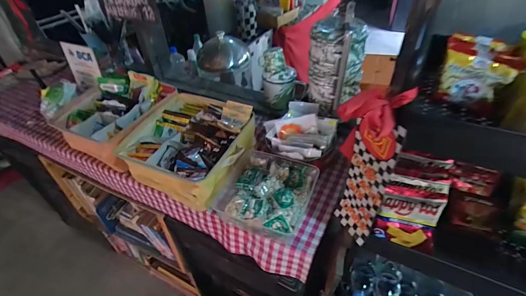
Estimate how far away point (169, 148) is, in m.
0.744
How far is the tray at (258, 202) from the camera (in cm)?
70.2
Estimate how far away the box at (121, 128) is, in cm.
91.7
